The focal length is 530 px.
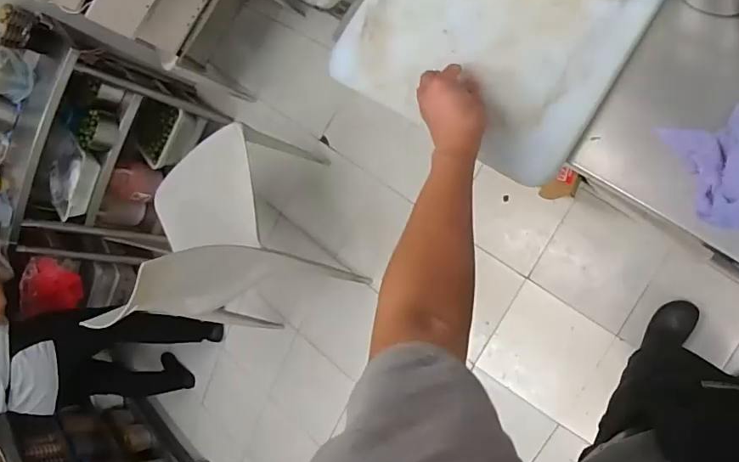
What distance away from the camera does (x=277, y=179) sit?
1905mm

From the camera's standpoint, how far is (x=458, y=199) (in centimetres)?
49.4

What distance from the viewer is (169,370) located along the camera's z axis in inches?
83.14

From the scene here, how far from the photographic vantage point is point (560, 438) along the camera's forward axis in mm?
1283

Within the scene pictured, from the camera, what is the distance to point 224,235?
4.480ft

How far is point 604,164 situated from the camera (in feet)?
1.850

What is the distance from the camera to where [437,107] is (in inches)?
21.80

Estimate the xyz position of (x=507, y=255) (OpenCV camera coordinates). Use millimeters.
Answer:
(393, 71, 1462)

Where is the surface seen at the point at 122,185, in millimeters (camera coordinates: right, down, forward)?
(-1014, -178, 1950)

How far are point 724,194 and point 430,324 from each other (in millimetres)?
344

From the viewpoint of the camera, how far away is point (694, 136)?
502 millimetres

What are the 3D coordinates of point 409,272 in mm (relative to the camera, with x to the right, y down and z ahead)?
(32, 33, 415)

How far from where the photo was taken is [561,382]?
1.310 m
